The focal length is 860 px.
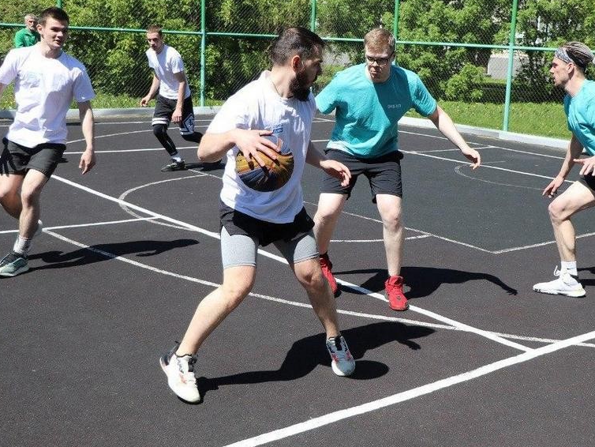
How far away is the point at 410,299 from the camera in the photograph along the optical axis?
6.78 m

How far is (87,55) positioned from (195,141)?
7140mm

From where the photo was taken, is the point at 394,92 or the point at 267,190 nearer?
the point at 267,190

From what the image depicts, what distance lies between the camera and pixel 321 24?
22.5 m

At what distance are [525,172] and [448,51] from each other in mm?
10194

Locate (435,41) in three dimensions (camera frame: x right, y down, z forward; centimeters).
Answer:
(378, -497, 2324)

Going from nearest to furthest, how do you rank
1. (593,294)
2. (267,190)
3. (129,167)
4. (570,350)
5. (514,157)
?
(267,190)
(570,350)
(593,294)
(129,167)
(514,157)

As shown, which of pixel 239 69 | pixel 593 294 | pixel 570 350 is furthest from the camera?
pixel 239 69

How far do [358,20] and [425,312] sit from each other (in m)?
16.8

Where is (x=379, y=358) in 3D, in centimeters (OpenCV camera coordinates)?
(53, 87, 552)

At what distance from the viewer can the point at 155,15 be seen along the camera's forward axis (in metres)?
21.2

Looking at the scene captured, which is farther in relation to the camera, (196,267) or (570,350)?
(196,267)

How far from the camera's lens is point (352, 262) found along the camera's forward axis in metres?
7.86

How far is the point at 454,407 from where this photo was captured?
4782 millimetres

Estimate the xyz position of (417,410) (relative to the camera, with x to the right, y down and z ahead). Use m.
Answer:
(0.67, 1.03, 4.73)

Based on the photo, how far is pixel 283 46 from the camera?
457cm

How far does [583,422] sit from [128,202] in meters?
6.82

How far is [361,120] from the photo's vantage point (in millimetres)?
6484

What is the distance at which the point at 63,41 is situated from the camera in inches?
284

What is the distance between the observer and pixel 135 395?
4.89 meters

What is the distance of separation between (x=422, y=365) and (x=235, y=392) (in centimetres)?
124

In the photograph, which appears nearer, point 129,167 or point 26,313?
point 26,313

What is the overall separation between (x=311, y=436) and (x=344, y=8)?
19.0 meters
